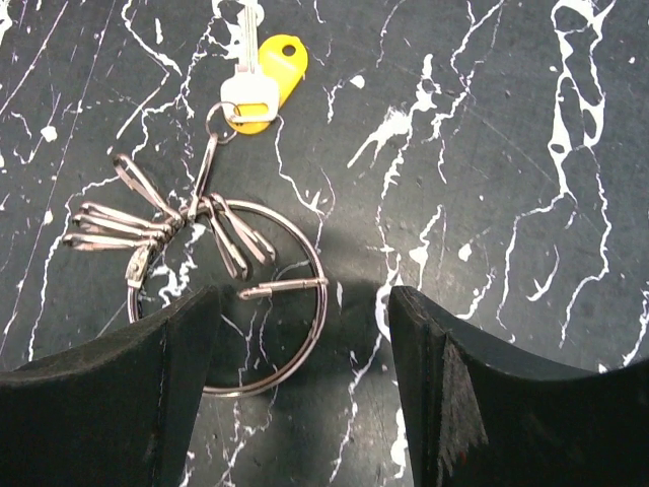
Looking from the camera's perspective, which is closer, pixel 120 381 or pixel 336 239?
pixel 120 381

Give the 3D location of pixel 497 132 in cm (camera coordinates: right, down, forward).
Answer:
(7.9, -5.2, 18.1)

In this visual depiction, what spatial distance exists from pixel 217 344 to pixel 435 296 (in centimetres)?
9.7

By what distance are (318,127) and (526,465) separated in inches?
5.88

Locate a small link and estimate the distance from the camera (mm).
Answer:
(218,120), 174 mm

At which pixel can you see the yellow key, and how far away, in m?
[266, 86], 0.171 m

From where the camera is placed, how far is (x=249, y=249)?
0.567ft

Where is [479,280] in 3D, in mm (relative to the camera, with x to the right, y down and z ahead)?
(69, 15, 178)

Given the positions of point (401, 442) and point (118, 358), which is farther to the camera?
point (401, 442)

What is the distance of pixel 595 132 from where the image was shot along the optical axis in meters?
0.184

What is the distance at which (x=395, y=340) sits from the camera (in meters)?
0.136

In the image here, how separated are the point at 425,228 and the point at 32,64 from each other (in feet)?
0.606

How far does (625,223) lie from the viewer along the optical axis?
18.3cm

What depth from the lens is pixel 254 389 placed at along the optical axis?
0.169 metres

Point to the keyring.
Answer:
(320, 309)

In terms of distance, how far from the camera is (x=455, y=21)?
18.2 centimetres

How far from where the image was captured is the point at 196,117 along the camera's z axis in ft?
0.569

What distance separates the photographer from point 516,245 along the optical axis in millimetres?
180

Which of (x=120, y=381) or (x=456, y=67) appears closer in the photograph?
(x=120, y=381)

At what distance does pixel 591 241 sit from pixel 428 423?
13.6cm
